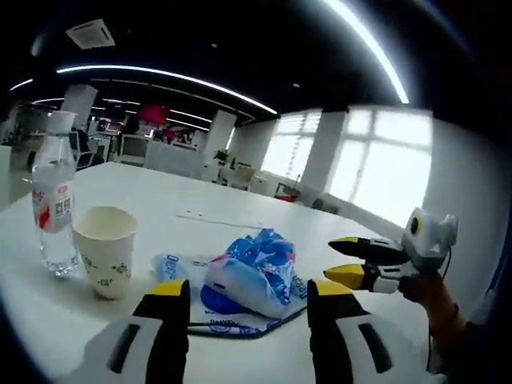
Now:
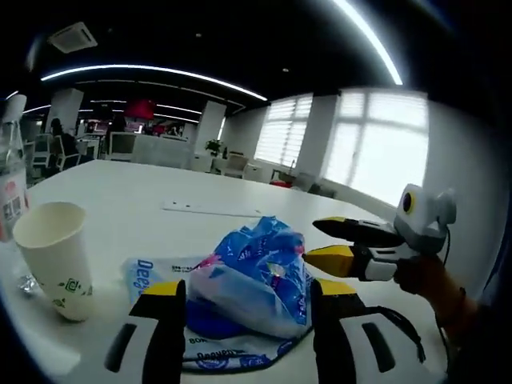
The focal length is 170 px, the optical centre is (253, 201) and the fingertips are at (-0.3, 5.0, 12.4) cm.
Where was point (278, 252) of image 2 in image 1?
[272, 255]
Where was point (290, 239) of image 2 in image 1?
[282, 247]
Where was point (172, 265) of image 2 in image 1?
[193, 260]
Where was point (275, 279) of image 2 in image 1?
[268, 274]
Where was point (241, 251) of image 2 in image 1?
[245, 252]
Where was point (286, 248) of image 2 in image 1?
[279, 253]
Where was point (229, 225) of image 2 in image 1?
[236, 233]
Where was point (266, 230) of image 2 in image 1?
[265, 238]
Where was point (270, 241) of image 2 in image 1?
[267, 246]
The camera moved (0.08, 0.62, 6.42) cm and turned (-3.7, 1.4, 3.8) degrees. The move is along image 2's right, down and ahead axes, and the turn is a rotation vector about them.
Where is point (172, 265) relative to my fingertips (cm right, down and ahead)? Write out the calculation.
In image 1: (193, 260)
Lens distortion: too large to triangulate
Depth by eye ~ 16.2 cm
Right of the camera ~ -8.9 cm
Down from the camera ~ 7.0 cm
From the fingertips = (right, down, depth) - fingertips = (-8.9, 7.0, 16.2) - (-0.3, 5.0, 12.4) = (-8.6, 2.0, 3.8) cm
Would the fingertips close on that exact spot? no
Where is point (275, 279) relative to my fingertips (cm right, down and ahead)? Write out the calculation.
In image 1: (268, 274)
Lens distortion: small
Corrected for the turn = (268, 274) rotated by (3.7, -1.4, -3.8) degrees = (268, 260)
Parallax in y = 260 - 279 = -19 px
Pixels from centre = 260 - 201 = 59 px
Depth = (focal length * move down - pixels from centre * move ahead) / parallax = (170 * 0.62 - 59 * 6.42) / (-19) = (105.4 - 378.78) / (-19) = -273.38 / (-19) = 14.4 cm
Right of the camera ~ 2.0 cm
Down from the camera ~ 7.2 cm
From the fingertips = (right, down, depth) - fingertips = (2.0, 7.2, 14.4) - (-0.3, 5.0, 12.4) = (2.3, 2.2, 2.0) cm
Would the fingertips close on that exact spot? no
